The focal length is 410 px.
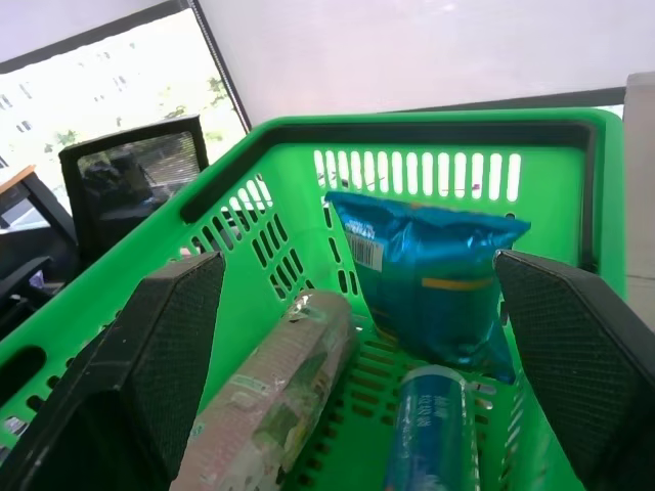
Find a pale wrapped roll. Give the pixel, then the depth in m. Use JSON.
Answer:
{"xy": [275, 394], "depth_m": 0.279}

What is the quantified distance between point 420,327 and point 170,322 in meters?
0.265

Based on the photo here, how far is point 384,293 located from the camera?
12.27 inches

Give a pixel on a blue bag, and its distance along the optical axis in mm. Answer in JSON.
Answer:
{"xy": [431, 275], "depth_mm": 273}

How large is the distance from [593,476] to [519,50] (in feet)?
2.626

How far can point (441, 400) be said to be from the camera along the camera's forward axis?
25.6 cm

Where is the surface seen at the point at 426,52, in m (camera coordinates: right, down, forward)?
(0.191, -0.379, 0.778)

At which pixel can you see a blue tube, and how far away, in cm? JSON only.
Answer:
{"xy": [435, 435], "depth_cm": 24.1}

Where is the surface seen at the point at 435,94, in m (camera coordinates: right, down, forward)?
(0.218, -0.310, 0.815)

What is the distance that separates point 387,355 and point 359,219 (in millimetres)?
131

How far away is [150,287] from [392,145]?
26.9 cm

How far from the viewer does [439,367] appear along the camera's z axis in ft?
0.909

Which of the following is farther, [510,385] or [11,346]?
[510,385]

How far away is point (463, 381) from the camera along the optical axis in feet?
0.893

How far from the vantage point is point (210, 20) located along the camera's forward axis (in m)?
0.937

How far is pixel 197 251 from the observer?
0.315 meters

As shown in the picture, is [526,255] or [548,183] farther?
[548,183]

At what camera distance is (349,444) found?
304 millimetres

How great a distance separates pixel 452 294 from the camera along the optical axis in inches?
10.72

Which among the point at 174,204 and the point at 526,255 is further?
the point at 174,204
